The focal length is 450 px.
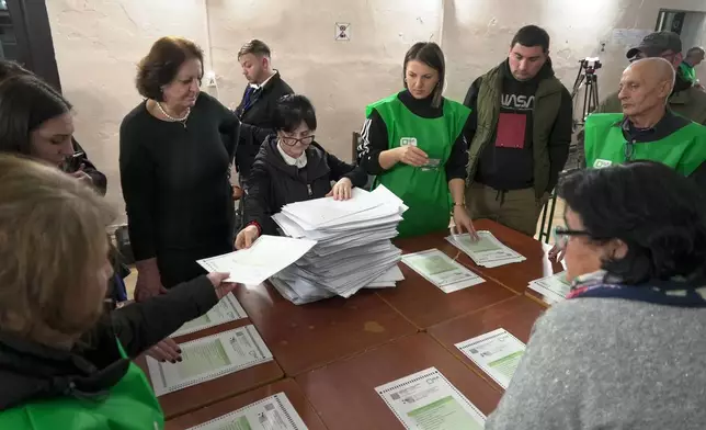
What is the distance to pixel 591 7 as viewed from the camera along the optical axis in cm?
488

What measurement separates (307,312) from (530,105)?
1.67 m

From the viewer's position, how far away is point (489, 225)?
1995 millimetres

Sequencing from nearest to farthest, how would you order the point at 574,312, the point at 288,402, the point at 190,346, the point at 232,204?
the point at 574,312 → the point at 288,402 → the point at 190,346 → the point at 232,204

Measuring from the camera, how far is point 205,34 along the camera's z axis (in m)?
3.22

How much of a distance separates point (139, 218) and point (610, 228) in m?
1.43

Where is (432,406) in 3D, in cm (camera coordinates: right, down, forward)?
(17, 40, 94)

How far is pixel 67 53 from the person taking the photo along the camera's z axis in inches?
113

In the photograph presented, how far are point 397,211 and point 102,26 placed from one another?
102 inches

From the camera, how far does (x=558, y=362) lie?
65cm

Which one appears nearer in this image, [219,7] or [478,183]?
[478,183]

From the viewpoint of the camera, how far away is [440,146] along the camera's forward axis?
193cm

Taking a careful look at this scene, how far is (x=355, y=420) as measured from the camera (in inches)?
35.3

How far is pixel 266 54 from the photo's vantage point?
3043mm

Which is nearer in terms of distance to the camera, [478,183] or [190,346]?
[190,346]

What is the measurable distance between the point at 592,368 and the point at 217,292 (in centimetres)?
77

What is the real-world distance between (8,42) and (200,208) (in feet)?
6.97

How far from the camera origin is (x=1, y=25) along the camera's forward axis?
272 centimetres

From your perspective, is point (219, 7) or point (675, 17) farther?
point (675, 17)

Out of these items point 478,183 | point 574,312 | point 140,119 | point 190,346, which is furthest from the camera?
point 478,183

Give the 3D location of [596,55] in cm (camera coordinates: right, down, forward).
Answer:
(279, -183, 516)

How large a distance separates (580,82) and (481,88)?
345 centimetres

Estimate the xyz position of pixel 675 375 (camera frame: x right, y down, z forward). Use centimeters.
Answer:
(43, 21, 60)
